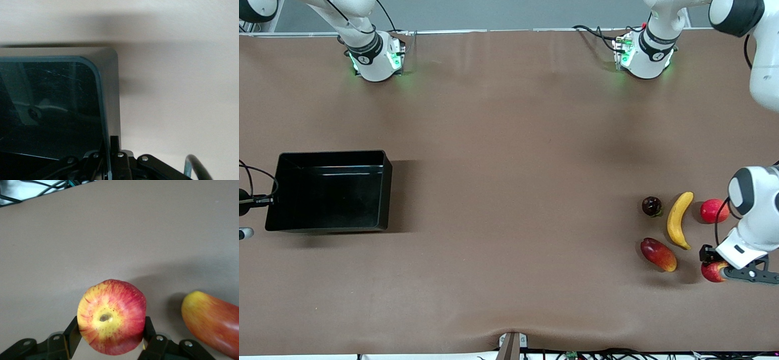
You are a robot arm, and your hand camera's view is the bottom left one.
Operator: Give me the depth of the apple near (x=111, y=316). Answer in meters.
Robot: 0.13 meters
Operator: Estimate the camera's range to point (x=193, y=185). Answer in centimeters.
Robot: 25 centimeters
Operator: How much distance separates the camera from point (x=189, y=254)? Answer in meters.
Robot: 0.24 meters
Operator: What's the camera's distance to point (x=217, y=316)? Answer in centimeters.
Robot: 18 centimeters
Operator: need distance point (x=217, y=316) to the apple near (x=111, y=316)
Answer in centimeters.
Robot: 14 centimeters
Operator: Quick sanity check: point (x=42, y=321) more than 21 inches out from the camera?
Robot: no
